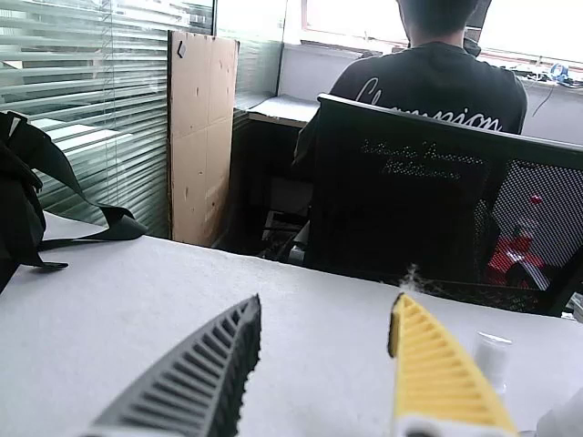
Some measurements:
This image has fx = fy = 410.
pixel [545, 304] camera range:
26.2 inches
z offset pixel [127, 20] from pixel [176, 420]:
29.5 inches
depth of pixel [262, 274]:
20.1 inches
Euclidean distance pixel [262, 274] to pixel [235, 231]:
48.0 inches
pixel [126, 314] camera distance:
16.3 inches
closest between pixel [235, 231] and pixel [352, 331]:
pixel [352, 331]
